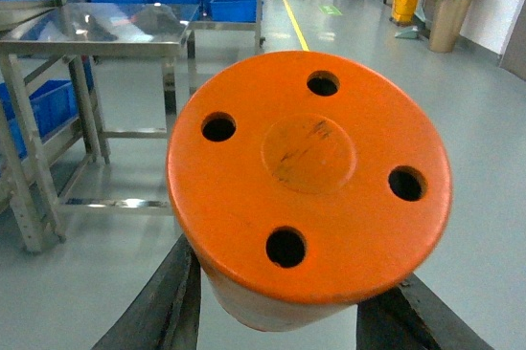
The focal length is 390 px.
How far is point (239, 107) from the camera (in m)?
0.07
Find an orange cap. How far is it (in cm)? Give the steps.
Position in the image: (308, 185)
Opposite edges: (168, 178), (449, 178)
Apparent size = 449 - 168 = 281 px
True size ≈ 4.7 cm
Depth = focal length · true size / apparent size = 390 · 4.7 / 281 = 6.5 cm
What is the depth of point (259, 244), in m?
0.06
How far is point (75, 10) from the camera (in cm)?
147.2
